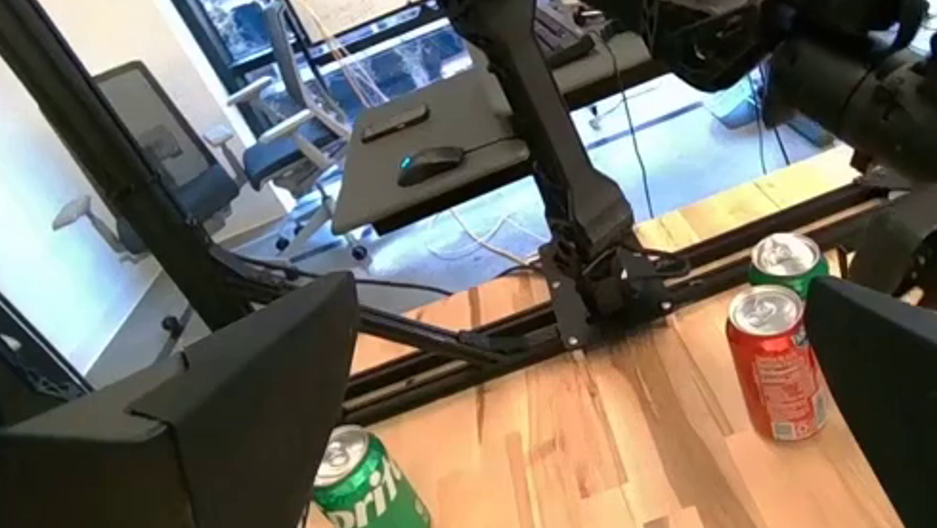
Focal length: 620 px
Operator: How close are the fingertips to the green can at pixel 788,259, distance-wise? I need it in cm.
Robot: 44.1 cm
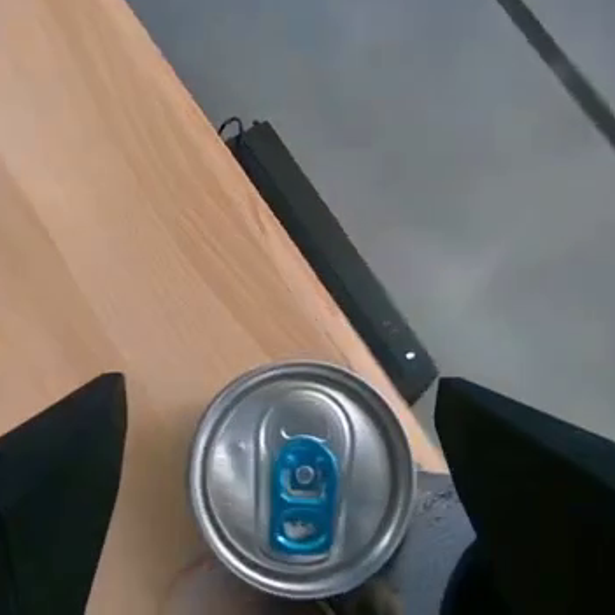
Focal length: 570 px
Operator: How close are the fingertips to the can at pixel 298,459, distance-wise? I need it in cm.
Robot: 2.2 cm
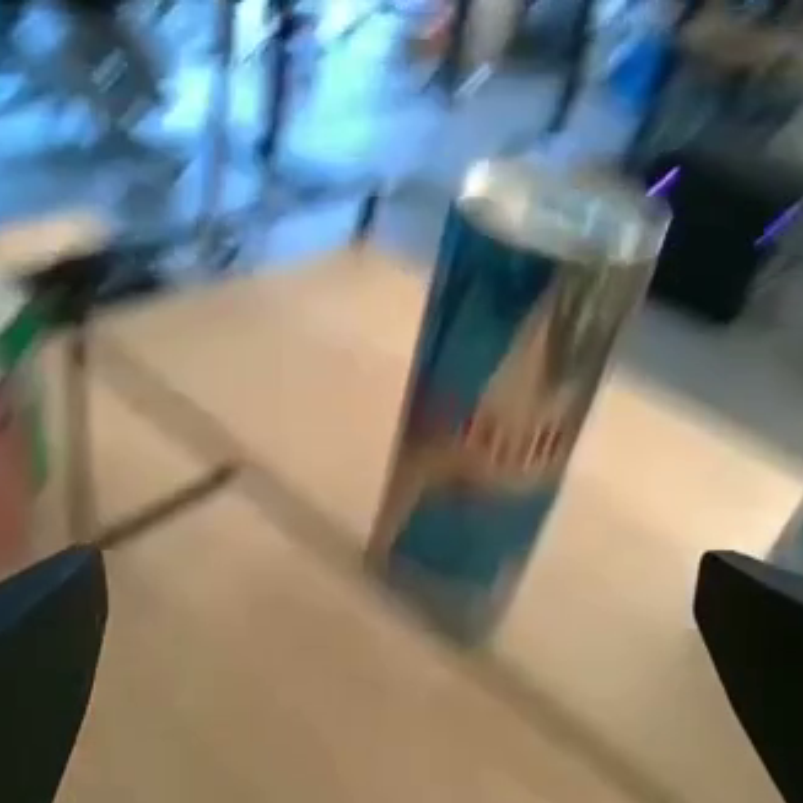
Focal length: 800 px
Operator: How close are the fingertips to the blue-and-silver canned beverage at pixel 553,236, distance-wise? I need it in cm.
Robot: 11.0 cm
